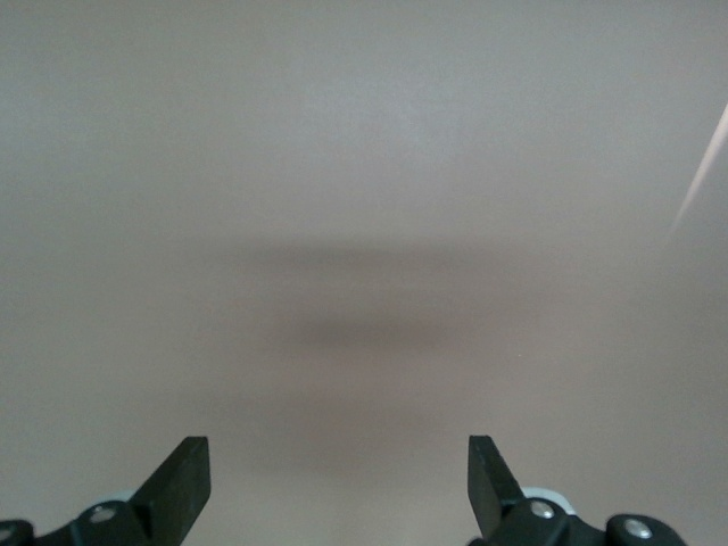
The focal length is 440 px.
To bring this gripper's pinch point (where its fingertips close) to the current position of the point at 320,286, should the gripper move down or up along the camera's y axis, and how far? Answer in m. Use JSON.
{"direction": "up", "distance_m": 0.052}

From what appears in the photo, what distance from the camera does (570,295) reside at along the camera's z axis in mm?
523

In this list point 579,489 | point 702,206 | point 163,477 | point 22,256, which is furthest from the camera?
point 579,489

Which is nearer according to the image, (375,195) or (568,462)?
(375,195)

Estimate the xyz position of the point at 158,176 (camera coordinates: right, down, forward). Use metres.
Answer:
(-0.242, -0.117, 0.508)

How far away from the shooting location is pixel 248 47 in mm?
470

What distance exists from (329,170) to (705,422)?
1.860 ft

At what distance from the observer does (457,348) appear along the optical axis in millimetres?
544

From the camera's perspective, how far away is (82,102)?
0.490 meters

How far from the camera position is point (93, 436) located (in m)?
0.592

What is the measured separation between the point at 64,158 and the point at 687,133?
701 mm

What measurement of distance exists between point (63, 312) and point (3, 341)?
0.306ft

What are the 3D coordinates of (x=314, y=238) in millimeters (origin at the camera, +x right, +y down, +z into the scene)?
(-62, -47, 518)

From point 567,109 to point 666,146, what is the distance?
0.387ft

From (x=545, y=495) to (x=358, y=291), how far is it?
37.0 cm

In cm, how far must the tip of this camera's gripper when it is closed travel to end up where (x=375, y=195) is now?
37.4

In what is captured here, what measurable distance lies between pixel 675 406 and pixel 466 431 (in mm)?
263

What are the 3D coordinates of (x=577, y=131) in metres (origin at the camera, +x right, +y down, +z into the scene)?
(0.230, -0.161, 0.479)

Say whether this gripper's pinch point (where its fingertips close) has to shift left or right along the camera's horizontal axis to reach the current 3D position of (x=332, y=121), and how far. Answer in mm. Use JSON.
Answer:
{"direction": "left", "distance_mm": 28}

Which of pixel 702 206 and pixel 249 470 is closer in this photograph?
pixel 702 206

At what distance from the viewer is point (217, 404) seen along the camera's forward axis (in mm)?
574

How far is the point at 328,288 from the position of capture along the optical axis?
532 mm

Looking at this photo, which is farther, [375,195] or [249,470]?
[249,470]

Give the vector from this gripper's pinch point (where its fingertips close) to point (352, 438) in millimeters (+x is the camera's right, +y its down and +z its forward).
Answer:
(-10, 149, 415)

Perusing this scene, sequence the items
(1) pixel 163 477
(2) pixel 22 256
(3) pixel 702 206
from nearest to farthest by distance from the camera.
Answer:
(1) pixel 163 477
(3) pixel 702 206
(2) pixel 22 256

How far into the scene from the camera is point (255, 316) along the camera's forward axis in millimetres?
544

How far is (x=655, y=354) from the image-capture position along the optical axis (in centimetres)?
53.7
